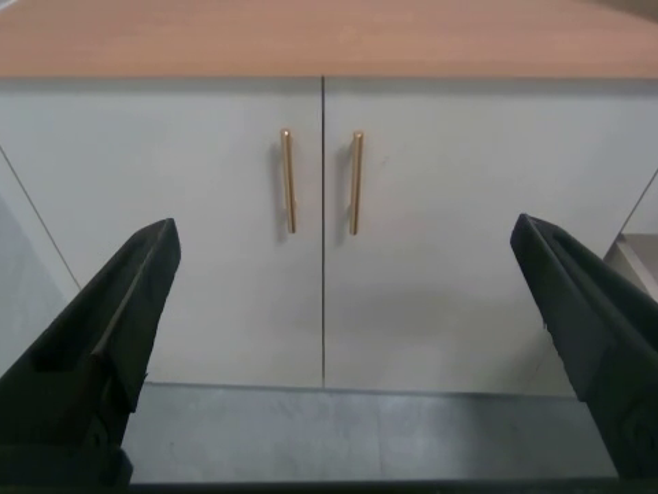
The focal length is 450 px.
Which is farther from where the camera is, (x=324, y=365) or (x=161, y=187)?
(x=324, y=365)

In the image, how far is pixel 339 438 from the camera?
36.56 inches

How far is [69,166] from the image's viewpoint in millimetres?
517

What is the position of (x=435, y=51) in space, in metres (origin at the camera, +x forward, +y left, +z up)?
(0.435, -0.100, 0.186)

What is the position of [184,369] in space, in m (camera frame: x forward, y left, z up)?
(0.836, 0.271, -0.229)

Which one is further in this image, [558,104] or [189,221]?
[189,221]

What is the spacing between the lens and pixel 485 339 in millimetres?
752

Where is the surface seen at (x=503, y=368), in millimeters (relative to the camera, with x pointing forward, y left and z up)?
(815, -311, -217)

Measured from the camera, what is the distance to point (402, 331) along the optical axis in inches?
29.11

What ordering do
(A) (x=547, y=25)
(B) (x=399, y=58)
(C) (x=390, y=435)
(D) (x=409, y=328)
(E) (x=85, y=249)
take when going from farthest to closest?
(C) (x=390, y=435), (D) (x=409, y=328), (E) (x=85, y=249), (A) (x=547, y=25), (B) (x=399, y=58)

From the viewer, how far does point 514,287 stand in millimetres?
656

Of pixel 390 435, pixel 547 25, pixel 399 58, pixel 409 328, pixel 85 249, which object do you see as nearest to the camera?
pixel 399 58

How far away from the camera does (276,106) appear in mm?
458

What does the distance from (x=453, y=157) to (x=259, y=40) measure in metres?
0.237

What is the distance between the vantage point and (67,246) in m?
0.608

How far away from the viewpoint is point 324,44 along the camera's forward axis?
45.0cm

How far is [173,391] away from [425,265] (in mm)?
671

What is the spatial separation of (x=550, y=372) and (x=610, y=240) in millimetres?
329

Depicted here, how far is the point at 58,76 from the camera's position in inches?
16.96

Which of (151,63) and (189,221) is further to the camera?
(189,221)

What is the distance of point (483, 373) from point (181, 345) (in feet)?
1.779

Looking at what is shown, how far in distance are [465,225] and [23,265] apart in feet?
1.926

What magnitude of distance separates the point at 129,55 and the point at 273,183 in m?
0.194
